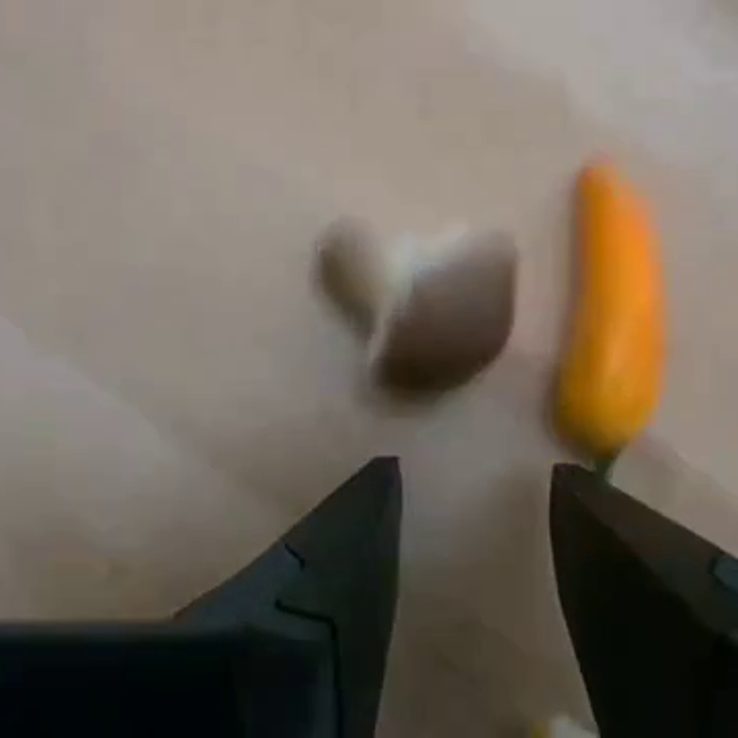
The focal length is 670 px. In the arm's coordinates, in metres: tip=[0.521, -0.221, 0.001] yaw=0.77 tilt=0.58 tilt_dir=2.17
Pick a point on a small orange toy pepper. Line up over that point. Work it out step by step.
Small orange toy pepper: at (609, 308)
Spot straight below the gripper: (484, 487)
Gap right in the image ~ 0.020 m
Gap up in the image ~ 0.029 m
Image right, in the arm's axes = (cos(yaw), sin(yaw)) = (cos(0.77), sin(0.77)) = (0.718, 0.696)
Image up, in the arm's axes = (-sin(yaw), cos(yaw)) = (-0.696, 0.718)
Move = gap right * image right + gap up * image up = 0.020 * (0.718, 0.696) + 0.029 * (-0.696, 0.718) = (-0.006, 0.035) m
New position = tip + move = (0.521, -0.221) + (-0.006, 0.035) = (0.515, -0.186) m
Length of the move = sqrt((-0.006)**2 + 0.035**2) = 0.036 m
Lined up before the move (within 0.02 m)? 0.036 >= 0.02, so no
